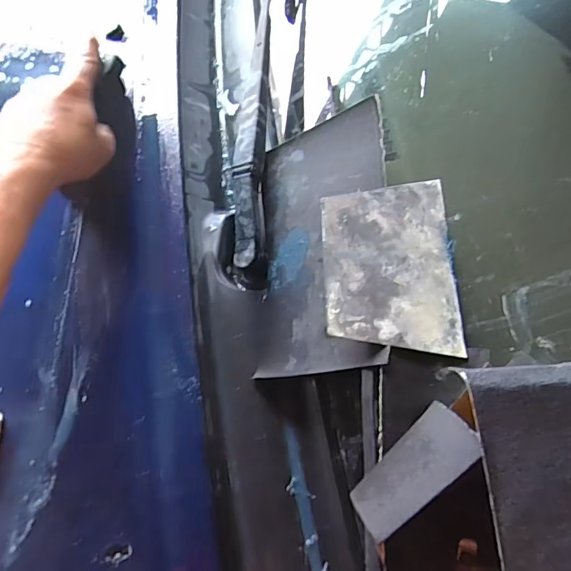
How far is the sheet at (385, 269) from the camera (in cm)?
36.6
